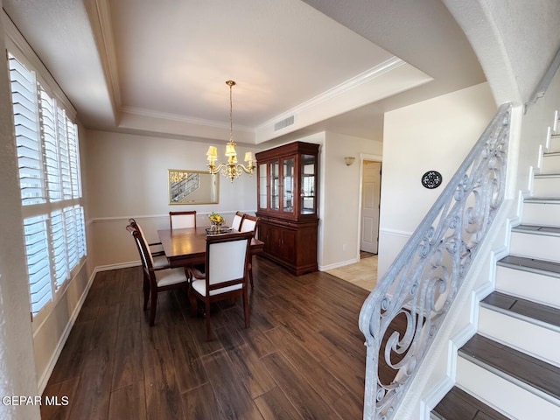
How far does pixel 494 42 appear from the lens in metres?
1.19

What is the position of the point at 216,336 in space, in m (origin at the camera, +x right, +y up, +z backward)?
(-0.62, -1.24, -2.27)

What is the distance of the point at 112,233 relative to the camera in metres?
4.11

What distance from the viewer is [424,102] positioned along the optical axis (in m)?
2.58

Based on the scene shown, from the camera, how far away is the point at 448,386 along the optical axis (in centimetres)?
117

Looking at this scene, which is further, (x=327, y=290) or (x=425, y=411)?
(x=327, y=290)

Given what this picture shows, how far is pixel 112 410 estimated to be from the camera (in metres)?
1.51

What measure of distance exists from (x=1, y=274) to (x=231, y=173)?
2715 millimetres

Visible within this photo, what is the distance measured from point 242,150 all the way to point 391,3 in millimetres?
4230

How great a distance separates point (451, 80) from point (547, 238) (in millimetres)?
1537

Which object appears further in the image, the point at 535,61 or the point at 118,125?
the point at 118,125

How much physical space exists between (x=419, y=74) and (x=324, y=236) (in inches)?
103

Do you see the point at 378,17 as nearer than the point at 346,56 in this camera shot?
Yes

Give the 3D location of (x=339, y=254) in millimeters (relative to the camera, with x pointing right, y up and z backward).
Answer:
(1125, -830, -4320)

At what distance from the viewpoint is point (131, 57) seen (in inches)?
90.6

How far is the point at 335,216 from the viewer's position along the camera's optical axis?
13.7 feet

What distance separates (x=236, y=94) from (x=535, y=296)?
11.3 feet

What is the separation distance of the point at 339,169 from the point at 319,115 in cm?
113

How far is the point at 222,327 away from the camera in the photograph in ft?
7.88

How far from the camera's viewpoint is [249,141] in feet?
16.2

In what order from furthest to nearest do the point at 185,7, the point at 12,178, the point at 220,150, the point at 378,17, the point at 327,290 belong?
the point at 220,150, the point at 327,290, the point at 185,7, the point at 378,17, the point at 12,178

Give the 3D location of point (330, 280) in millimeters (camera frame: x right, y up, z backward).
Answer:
(807, -1130, -3693)

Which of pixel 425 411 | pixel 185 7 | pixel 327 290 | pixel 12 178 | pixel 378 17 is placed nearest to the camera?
pixel 12 178
